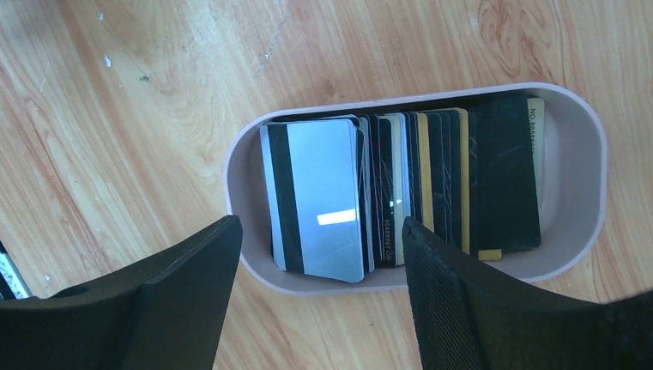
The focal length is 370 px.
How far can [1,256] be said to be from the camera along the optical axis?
0.27 m

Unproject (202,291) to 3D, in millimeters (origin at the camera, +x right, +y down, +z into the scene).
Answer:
(-36, 30, 107)

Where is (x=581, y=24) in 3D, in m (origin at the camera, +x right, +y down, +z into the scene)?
(0.141, -0.089, 0.197)

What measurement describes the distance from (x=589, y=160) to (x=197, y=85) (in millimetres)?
221

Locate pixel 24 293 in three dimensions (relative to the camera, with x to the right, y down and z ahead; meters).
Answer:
(-0.225, 0.080, 0.278)

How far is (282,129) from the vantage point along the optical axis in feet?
0.64

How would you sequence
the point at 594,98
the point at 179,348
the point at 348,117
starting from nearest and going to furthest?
1. the point at 179,348
2. the point at 348,117
3. the point at 594,98

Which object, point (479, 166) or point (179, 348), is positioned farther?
point (479, 166)

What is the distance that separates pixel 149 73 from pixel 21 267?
17.7cm

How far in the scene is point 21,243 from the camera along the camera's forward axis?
0.876 feet

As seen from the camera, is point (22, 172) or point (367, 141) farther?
point (22, 172)

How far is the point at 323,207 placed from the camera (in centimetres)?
19.7

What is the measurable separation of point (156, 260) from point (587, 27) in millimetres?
239

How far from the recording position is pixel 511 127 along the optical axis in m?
0.19

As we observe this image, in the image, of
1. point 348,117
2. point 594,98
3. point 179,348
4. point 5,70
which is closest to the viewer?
point 179,348

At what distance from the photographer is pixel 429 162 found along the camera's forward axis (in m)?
0.20

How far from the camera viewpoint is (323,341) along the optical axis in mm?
261

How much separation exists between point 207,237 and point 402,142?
11.8 centimetres

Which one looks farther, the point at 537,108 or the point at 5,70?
the point at 5,70

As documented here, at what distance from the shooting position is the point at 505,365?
5.9cm

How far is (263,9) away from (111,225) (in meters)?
0.18

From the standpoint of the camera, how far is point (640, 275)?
227 mm

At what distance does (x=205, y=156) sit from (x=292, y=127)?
0.07m
